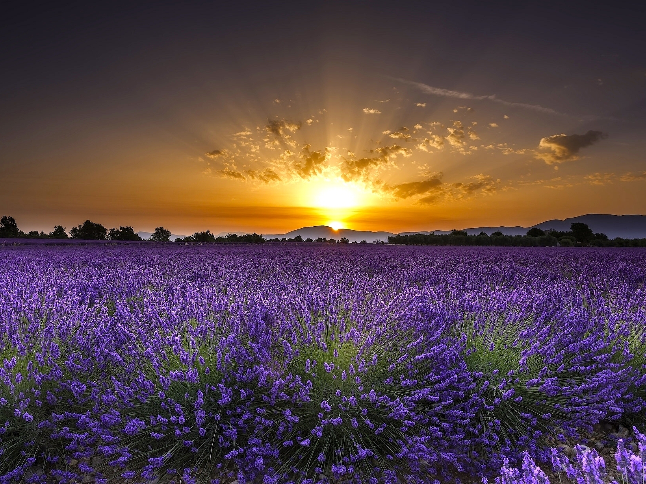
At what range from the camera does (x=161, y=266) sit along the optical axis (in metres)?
7.64

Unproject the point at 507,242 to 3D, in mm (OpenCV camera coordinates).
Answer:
(18417, 94, 33312)

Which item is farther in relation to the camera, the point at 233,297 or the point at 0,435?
the point at 233,297

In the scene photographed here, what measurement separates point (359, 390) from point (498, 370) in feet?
3.46

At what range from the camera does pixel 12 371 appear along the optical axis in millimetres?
1985

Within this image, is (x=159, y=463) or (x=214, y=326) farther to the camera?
(x=214, y=326)

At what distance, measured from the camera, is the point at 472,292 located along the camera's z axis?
4.07 meters

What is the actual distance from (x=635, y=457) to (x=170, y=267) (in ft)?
25.7

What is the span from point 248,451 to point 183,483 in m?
0.41

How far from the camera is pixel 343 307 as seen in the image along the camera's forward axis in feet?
10.5

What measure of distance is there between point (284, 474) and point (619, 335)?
9.85 ft

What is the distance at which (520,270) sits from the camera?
286 inches

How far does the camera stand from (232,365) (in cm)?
217

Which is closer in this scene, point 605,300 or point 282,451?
point 282,451

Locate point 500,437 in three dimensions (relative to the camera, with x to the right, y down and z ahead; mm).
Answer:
(1127, 1252, 2115)

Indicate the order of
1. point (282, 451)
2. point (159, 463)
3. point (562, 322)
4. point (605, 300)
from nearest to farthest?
point (159, 463), point (282, 451), point (562, 322), point (605, 300)

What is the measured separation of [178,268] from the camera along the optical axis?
738 cm

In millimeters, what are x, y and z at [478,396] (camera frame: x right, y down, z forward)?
(1000, 1008, 2146)

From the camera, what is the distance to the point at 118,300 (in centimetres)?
328

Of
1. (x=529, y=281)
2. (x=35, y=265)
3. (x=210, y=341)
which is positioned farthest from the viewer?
(x=35, y=265)

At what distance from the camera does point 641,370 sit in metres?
2.61

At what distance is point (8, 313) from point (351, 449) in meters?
2.98

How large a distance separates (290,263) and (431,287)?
4.56m
